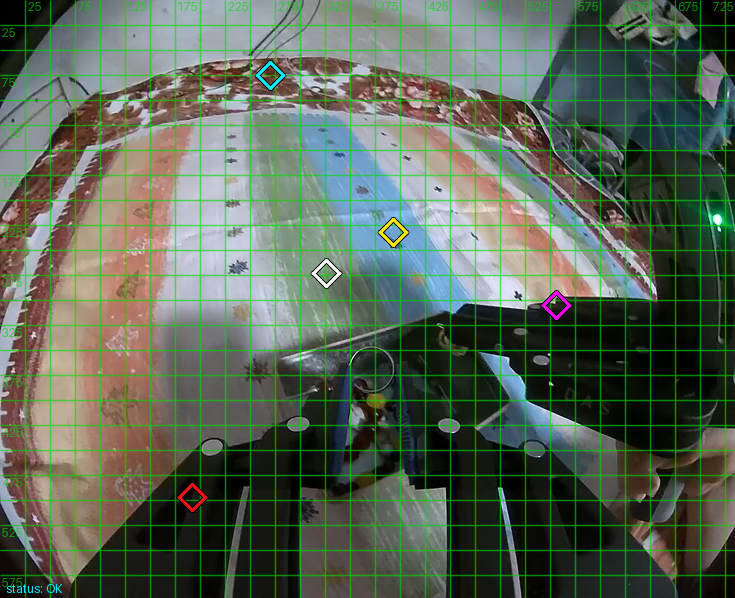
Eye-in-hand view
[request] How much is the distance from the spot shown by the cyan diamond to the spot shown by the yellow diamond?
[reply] 79.3 cm
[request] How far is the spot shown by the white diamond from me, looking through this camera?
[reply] 29.8 cm
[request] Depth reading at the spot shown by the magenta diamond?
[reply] 14.5 cm
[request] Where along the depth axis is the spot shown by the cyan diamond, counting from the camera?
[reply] 65.0 cm
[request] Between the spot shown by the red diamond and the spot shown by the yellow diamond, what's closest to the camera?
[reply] The spot shown by the red diamond
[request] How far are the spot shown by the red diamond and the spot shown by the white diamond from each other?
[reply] 26.5 cm
